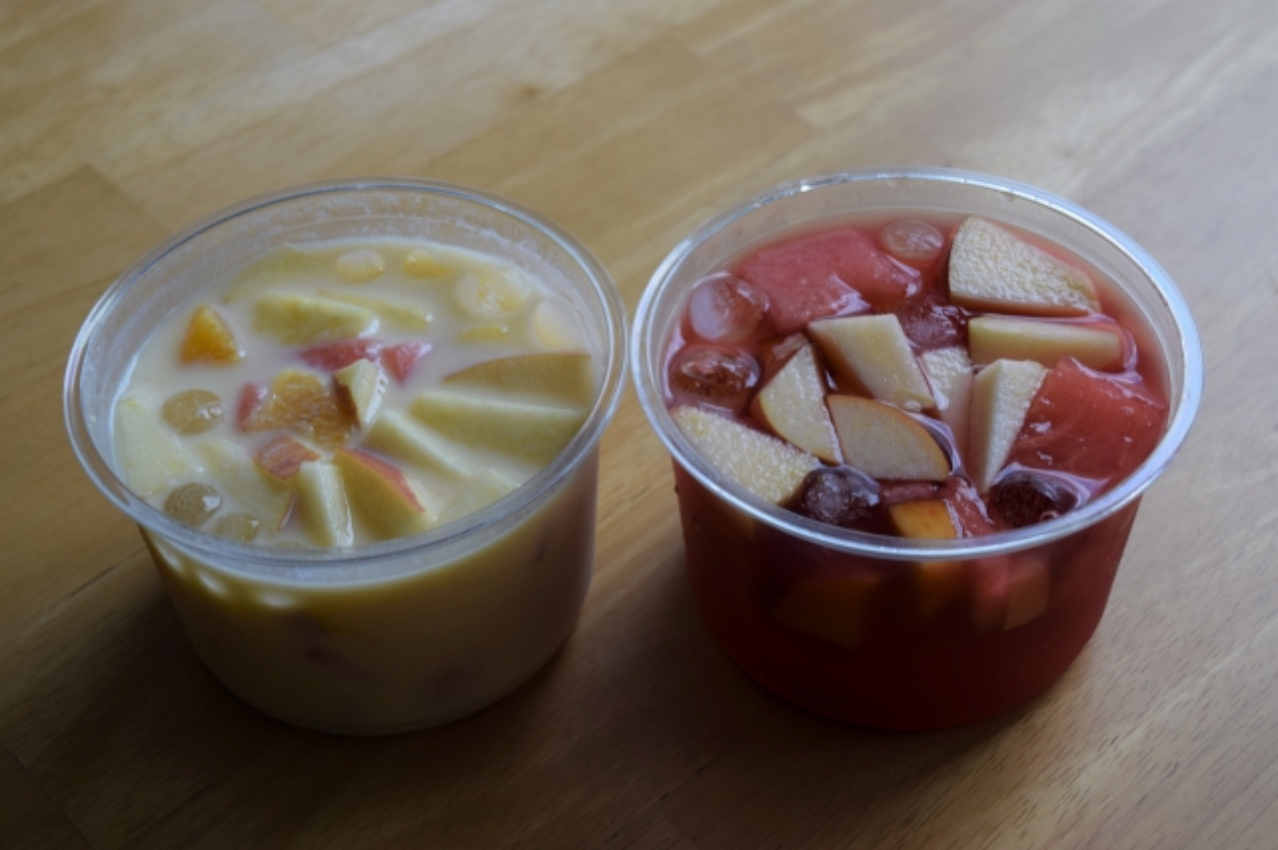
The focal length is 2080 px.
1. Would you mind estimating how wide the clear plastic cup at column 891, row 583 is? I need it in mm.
112
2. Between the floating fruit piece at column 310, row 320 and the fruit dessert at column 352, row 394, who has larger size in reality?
fruit dessert
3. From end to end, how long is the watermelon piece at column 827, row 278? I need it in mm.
39
